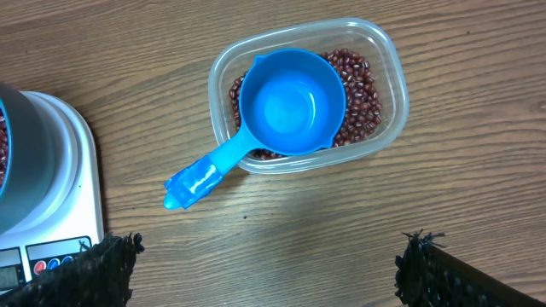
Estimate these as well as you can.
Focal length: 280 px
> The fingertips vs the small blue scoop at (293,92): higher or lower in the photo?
lower
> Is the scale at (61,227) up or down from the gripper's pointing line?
down
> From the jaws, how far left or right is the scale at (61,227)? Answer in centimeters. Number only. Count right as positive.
-21.2
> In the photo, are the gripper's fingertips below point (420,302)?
no
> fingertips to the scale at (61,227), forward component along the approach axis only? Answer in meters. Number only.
0.147
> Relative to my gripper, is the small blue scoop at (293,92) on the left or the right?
right
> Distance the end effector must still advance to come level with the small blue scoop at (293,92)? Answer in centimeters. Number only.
19.1
